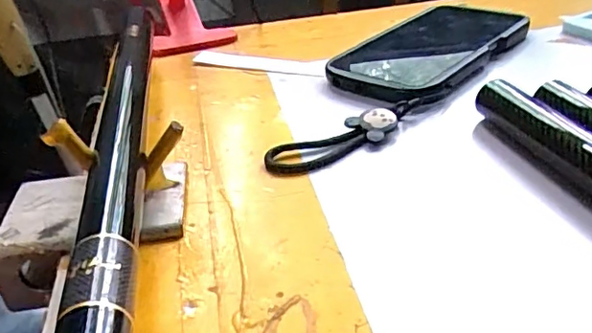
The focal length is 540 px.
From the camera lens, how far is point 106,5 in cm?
130.1

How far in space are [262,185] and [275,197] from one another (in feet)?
0.042

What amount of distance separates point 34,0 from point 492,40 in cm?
119.3

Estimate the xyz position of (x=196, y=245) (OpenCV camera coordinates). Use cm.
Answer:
(-4.2, 3.4, 22.9)

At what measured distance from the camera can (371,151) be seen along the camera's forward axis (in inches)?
11.19

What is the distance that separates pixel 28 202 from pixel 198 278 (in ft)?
0.338

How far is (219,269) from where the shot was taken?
21.5 centimetres

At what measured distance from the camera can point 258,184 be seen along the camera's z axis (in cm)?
26.5

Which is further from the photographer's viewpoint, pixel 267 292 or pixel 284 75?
pixel 284 75

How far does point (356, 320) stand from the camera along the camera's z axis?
0.188 m

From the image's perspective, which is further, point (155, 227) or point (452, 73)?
point (452, 73)

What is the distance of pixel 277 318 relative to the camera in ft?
0.630

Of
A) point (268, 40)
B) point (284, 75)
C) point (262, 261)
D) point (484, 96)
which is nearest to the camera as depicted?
point (262, 261)

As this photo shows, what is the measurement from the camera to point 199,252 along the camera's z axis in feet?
0.737

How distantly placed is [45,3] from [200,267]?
4.109ft

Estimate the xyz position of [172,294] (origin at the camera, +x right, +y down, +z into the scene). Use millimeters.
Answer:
(-47, 49, 205)

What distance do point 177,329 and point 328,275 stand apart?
59mm

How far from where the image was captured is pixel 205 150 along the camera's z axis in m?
0.297

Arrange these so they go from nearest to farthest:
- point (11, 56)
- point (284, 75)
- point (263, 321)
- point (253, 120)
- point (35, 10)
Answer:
point (263, 321), point (253, 120), point (284, 75), point (11, 56), point (35, 10)

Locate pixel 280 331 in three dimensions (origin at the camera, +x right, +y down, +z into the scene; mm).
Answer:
(-5, 57, 187)

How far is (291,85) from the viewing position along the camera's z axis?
0.370 meters

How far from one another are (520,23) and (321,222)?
10.26 inches

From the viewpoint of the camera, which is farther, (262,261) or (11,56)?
(11,56)
